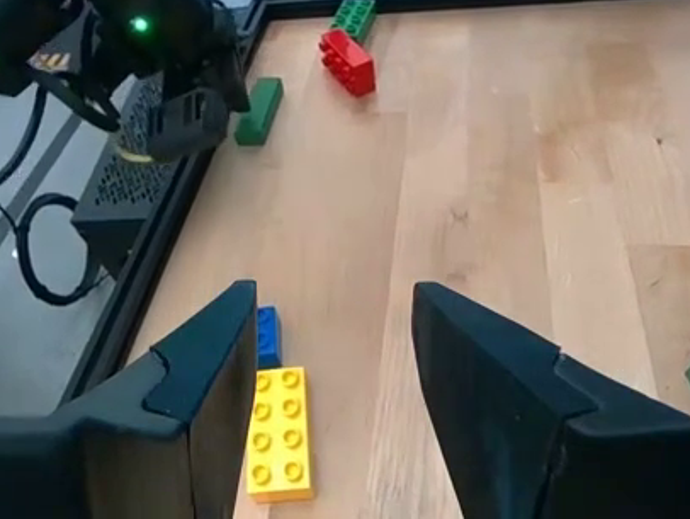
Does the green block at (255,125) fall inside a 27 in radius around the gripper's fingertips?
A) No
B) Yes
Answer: B) Yes
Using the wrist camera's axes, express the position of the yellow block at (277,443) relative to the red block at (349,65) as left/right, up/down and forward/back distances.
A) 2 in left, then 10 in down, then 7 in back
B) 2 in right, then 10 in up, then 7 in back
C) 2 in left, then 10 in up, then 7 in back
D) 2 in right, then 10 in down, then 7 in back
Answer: A) 2 in left, then 10 in down, then 7 in back
